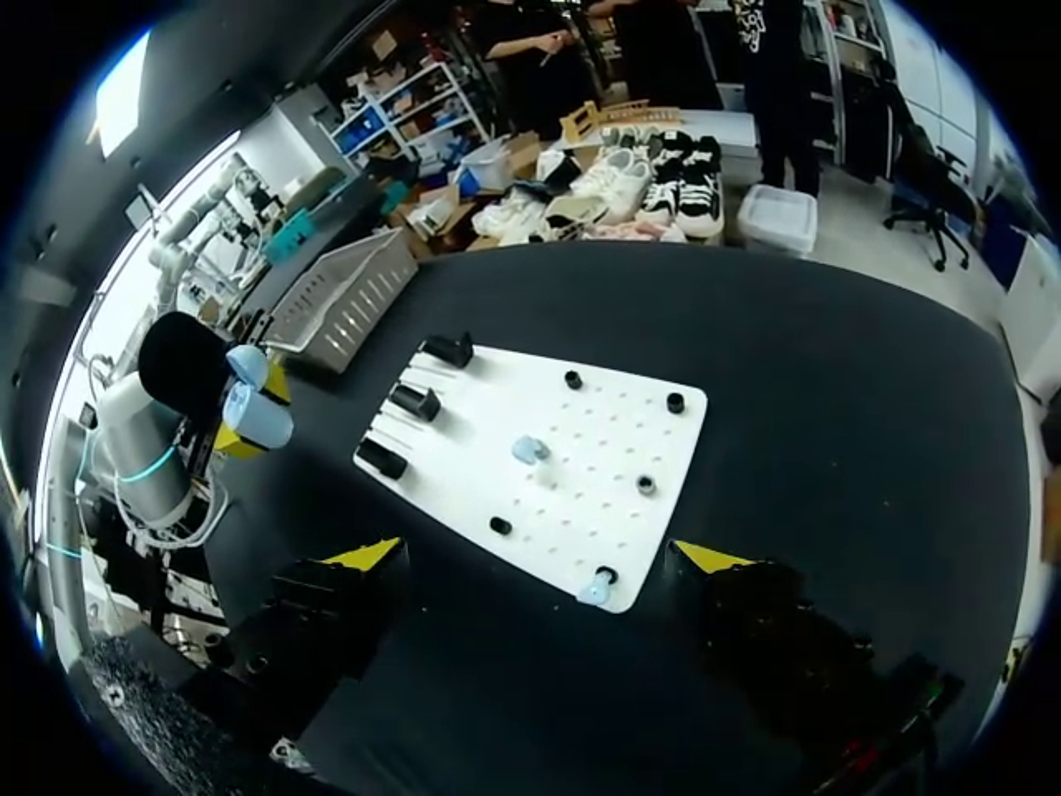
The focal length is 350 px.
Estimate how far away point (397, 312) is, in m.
0.46
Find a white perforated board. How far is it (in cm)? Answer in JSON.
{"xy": [576, 509], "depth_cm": 22.2}
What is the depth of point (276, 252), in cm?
149.9
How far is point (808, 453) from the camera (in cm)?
18.2
